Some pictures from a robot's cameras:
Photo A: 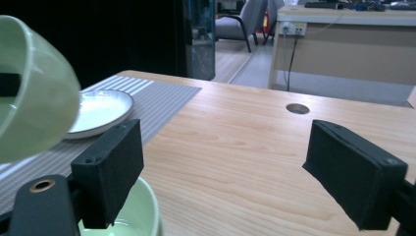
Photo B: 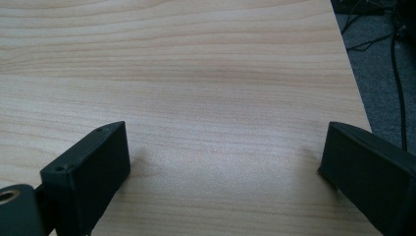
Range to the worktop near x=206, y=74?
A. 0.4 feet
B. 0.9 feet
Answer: A
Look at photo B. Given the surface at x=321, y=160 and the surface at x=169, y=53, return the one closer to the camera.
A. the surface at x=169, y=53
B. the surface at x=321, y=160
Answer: B
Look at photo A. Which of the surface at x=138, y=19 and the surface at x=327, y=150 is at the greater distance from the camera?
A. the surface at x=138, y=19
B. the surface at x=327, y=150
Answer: A
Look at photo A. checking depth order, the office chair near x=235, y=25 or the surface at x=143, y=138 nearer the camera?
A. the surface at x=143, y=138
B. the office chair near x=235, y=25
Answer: A
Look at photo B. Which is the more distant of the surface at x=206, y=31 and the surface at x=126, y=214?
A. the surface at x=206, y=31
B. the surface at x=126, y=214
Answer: A
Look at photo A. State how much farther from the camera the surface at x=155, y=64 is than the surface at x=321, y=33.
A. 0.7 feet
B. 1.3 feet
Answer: A
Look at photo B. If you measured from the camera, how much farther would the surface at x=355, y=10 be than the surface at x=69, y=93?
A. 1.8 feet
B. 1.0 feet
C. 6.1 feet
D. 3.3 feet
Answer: D
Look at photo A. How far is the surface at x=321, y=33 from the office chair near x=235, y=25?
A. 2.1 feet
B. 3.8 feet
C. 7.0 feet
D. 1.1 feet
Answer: C
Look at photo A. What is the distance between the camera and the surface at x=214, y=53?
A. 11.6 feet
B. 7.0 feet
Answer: B
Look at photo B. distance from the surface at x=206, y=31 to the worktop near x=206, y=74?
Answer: 0.1 feet
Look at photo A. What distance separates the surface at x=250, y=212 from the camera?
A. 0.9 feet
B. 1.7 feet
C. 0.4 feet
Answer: A
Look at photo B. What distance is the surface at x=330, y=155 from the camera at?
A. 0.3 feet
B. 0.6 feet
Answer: A
